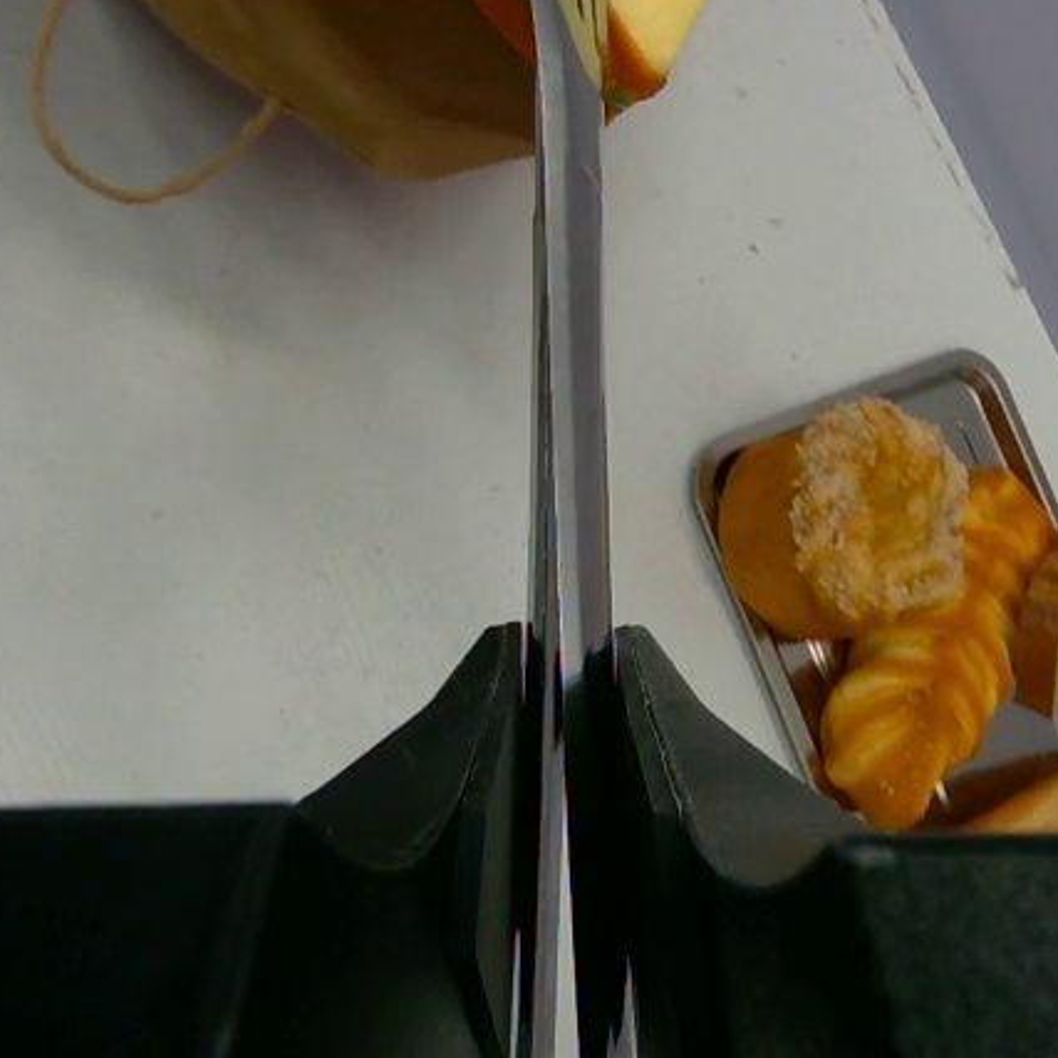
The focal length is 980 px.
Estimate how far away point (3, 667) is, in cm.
39.5
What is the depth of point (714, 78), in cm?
61.4
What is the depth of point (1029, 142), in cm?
67.5
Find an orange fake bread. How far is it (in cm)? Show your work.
Location: (841, 511)
Edges: (724, 565), (965, 475)
Span in the image = √((965 - 724)² + (565 - 475)²) = 257 px
True span ≈ 13.3 cm
Depth = focal length · true span / span in the image = 980 · 13.3 / 257 = 50.7 cm
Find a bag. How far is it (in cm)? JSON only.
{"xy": [335, 16], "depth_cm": 48.5}
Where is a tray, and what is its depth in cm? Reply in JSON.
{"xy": [957, 390], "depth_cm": 63.5}
